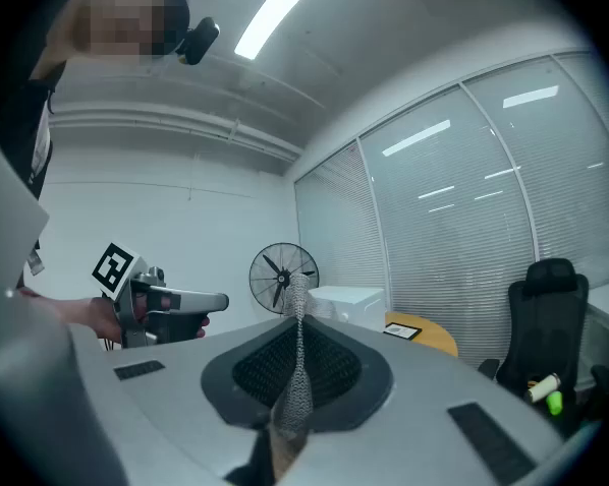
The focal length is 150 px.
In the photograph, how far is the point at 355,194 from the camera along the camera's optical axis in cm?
141.1

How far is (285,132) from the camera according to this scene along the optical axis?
7.045ft

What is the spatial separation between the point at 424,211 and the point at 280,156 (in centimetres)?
187.4

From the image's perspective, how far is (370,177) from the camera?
1282 mm

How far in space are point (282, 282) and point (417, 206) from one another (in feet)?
4.596

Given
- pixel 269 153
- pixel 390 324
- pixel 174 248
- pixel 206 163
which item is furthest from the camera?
pixel 269 153

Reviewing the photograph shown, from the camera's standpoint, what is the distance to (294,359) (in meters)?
0.094

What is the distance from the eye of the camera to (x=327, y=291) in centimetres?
91.6

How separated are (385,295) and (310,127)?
228.3 centimetres

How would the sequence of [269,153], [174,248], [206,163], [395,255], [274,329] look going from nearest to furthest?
1. [274,329]
2. [395,255]
3. [174,248]
4. [206,163]
5. [269,153]

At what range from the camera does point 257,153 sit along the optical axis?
6.932 feet

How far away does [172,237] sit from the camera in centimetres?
129.8

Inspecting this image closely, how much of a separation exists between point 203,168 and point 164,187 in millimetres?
526

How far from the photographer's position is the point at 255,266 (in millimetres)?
1651

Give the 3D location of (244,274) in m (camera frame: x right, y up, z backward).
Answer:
(-0.691, -0.363, -1.700)

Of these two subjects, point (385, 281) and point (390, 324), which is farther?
point (385, 281)

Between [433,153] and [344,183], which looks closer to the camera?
[433,153]

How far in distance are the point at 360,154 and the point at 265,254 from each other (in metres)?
1.443

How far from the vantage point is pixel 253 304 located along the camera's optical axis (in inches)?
66.35

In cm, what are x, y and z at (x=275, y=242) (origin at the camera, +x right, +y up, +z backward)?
(-38.4, 0.6, -201.3)

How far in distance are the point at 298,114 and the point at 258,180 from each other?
130.2 centimetres

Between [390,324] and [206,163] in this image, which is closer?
[390,324]

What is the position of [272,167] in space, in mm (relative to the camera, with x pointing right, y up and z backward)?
(-499, 1190, -2233)
